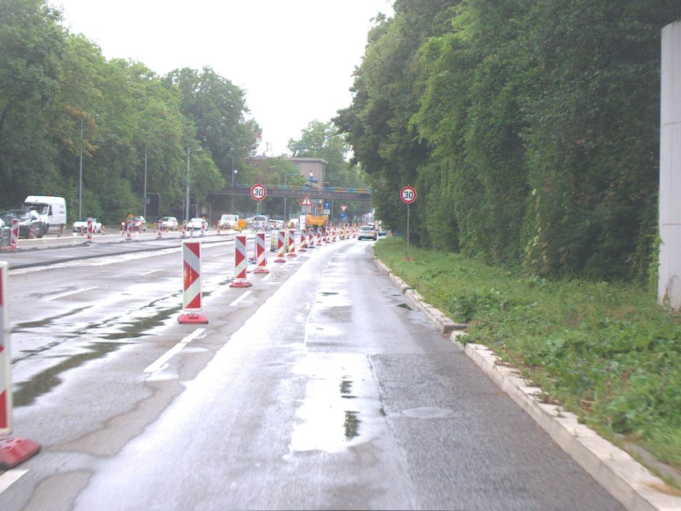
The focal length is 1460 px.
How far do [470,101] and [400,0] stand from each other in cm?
2658

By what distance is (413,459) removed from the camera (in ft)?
32.0

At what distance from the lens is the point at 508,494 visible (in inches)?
337

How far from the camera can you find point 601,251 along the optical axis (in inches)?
1291

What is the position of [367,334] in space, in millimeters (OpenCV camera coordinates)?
(388, 1106, 20553)

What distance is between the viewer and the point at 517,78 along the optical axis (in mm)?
37314

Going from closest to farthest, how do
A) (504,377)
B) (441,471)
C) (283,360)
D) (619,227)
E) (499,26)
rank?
(441,471), (504,377), (283,360), (619,227), (499,26)

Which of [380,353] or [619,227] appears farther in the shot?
[619,227]

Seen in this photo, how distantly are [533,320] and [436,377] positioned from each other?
400 cm

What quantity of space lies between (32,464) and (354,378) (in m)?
6.09

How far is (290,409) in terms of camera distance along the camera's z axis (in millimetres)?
12244

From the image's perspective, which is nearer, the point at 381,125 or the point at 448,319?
the point at 448,319

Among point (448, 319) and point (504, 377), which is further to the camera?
point (448, 319)

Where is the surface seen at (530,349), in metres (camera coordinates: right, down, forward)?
(2.09, 1.03, 16.07)

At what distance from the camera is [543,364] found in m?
14.6

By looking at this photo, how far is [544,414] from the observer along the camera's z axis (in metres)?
11.6

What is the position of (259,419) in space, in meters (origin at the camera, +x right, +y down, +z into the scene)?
(-0.65, 1.31, 11.74)

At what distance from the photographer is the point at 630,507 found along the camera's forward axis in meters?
8.04

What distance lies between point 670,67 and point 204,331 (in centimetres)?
1133

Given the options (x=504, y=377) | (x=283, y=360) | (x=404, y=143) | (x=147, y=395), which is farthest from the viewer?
(x=404, y=143)

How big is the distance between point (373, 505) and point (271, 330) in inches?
511

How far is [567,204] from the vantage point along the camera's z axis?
3296 centimetres

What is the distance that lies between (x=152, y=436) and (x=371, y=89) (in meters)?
69.0
